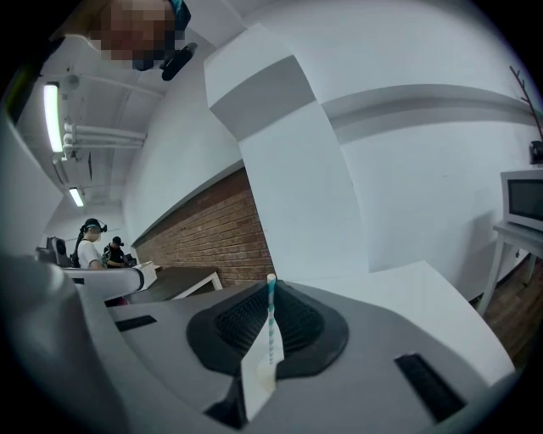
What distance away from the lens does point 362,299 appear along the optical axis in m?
0.313

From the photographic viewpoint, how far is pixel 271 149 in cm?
50.1

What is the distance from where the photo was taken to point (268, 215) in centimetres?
55.4

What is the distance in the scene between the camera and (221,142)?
67.1 cm

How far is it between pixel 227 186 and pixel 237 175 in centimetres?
11.8

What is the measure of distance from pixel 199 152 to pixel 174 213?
87.7cm

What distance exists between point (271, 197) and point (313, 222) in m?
0.201

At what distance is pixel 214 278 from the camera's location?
3.253 ft

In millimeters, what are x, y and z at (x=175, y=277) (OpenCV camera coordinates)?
(-951, 594, 995)

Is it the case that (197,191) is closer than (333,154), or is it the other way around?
(333,154)

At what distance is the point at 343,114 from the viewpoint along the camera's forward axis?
48.7cm

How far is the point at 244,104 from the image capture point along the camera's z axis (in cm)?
41.8

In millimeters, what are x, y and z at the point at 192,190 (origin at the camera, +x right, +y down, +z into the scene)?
(-593, -193, 836)

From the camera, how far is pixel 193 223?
109.7 cm

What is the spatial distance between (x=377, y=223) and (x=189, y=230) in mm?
1485

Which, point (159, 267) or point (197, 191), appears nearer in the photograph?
point (197, 191)

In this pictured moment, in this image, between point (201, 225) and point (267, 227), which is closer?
point (267, 227)

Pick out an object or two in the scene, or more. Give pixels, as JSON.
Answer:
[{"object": "straw", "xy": [271, 314]}]
